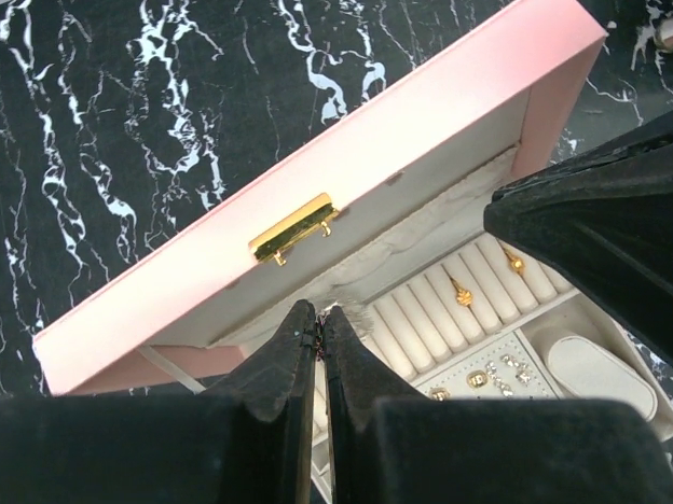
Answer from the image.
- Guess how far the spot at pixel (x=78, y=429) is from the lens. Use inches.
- Close to 1.2 in.
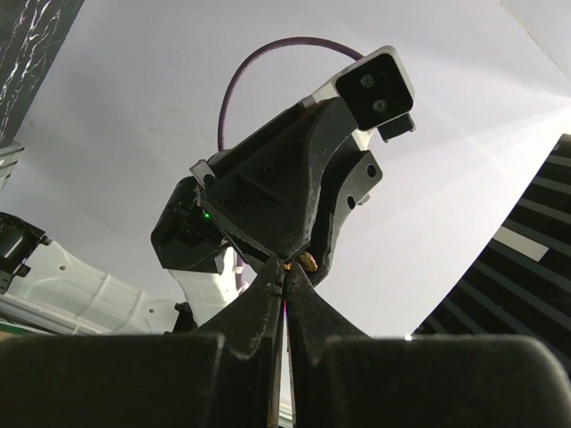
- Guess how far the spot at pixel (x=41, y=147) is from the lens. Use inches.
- Close to 27.3 in.
